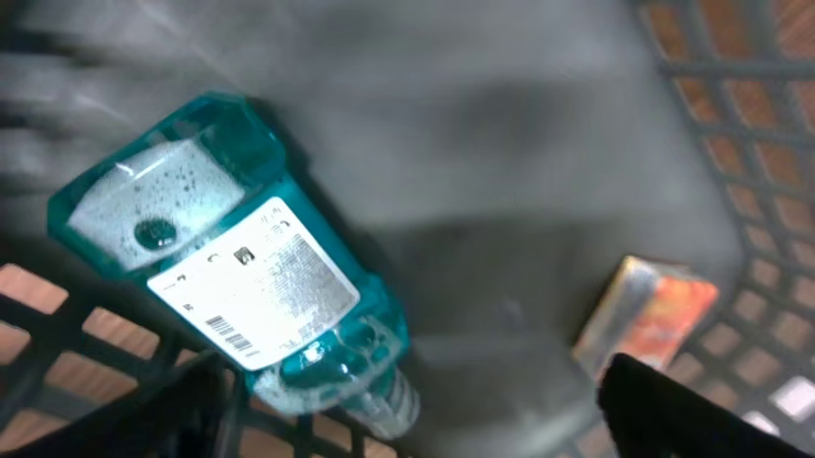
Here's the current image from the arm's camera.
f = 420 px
Input: how much further does the gripper need to advance to be level with the teal bottle
Use a full sentence.
Output: The along-axis distance from the fingertips to the teal bottle works out to 2.2 inches.
Input: right shift needed to reach the teal bottle? Write 1 for yes and 0 for no.
Output: 0
